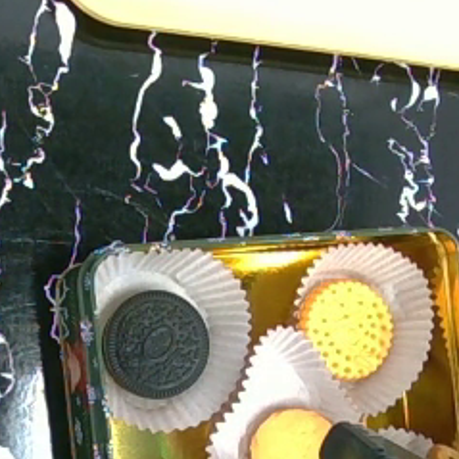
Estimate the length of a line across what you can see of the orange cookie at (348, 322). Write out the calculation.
True size ≈ 4.7 cm
Edge pixels: (321, 286), (379, 365)
Size in the image = √((379 − 321)² + (365 − 286)²) = 98 px
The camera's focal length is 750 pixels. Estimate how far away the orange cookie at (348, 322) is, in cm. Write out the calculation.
Distance = focal length × true size ÷ size in the image = 750 × 4.7 ÷ 98 = 36.0 cm
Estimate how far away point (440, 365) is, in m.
0.338
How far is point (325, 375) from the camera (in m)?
0.320
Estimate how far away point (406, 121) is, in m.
0.382
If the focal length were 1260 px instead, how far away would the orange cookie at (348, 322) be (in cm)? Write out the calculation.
Distance = focal length × true size ÷ size in the image = 1260 × 4.7 ÷ 98 = 60.4 cm
